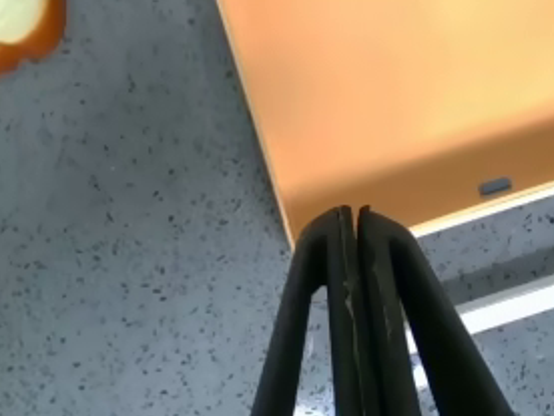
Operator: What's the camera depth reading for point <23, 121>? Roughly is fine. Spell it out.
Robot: thirty-three centimetres
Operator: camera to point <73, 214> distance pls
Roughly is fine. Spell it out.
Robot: thirty-three centimetres
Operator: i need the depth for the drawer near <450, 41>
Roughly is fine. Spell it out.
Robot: thirty-two centimetres
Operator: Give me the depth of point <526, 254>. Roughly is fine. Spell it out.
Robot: thirty-three centimetres
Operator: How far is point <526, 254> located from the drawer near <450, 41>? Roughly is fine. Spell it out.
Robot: eleven centimetres
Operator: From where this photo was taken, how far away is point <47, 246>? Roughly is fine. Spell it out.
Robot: thirty-three centimetres
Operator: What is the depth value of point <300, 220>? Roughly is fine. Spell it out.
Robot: thirty-two centimetres
